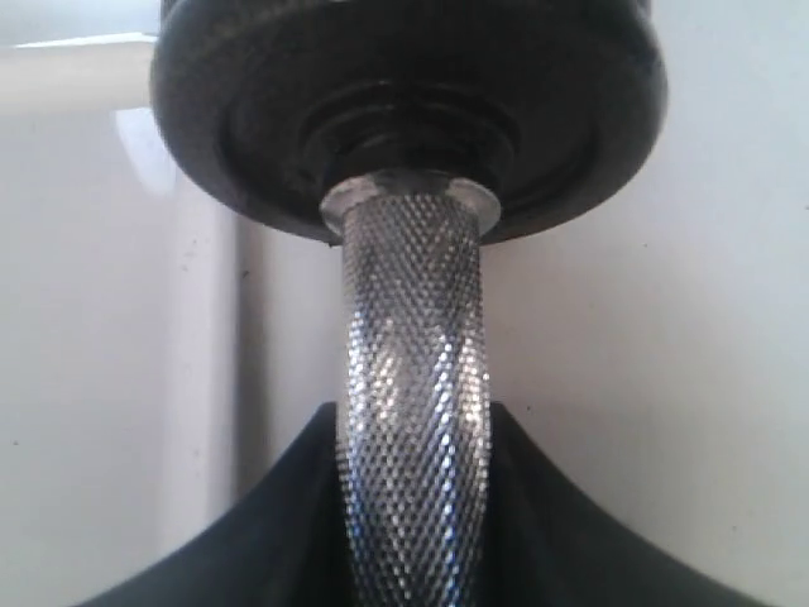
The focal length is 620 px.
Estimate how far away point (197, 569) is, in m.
0.065
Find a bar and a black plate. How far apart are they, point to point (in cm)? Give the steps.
Bar: at (411, 417), depth ~ 8.4 cm
Black plate: at (405, 95), depth ~ 8.3 cm
Gap across the image ~ 4.3 cm
Depth gap = 8.4 - 8.3 = 0.1 cm
Total distance = sqrt(gap across the image**2 + depth gap**2) = sqrt(4.3**2 + 0.1**2) = 4.3 cm
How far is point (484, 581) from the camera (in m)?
0.085
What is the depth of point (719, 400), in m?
0.151
